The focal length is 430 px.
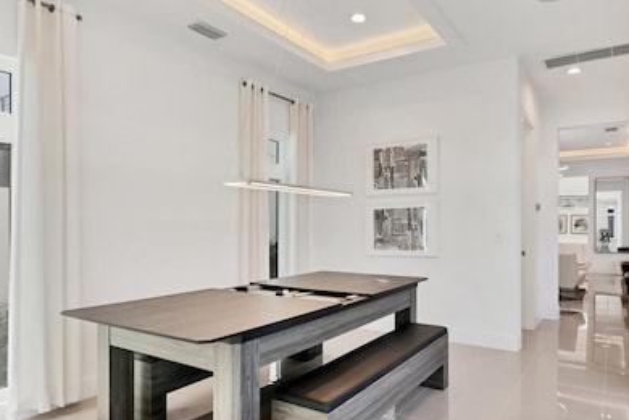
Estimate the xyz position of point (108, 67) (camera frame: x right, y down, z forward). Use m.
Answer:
(-1.62, -1.14, 3.66)

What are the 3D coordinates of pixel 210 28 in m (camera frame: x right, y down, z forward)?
(-0.90, -1.61, 3.97)

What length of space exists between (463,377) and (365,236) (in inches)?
86.3

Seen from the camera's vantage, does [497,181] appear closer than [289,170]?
Yes

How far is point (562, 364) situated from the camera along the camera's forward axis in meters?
3.87

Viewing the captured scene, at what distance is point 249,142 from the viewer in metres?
4.69

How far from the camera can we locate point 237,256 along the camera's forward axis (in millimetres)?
4628

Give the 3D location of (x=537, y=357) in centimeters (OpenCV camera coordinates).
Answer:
(222, 146, 407)

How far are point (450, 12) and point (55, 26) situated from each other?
2992 mm

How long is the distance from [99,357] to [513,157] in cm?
402

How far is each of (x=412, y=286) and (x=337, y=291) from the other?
81cm

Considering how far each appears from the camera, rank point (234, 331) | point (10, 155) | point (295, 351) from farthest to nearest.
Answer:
point (10, 155) → point (295, 351) → point (234, 331)

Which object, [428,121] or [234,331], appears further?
[428,121]

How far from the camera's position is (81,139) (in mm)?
3451

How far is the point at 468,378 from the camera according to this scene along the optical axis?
359 cm

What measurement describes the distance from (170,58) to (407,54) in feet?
7.59

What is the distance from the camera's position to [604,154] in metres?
9.20

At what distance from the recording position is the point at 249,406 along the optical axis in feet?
6.98

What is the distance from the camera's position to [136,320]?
2.34m

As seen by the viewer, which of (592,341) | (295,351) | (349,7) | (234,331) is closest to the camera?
(234,331)

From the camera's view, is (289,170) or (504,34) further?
(289,170)

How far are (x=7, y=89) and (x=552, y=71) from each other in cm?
512

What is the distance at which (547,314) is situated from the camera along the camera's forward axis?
572 centimetres
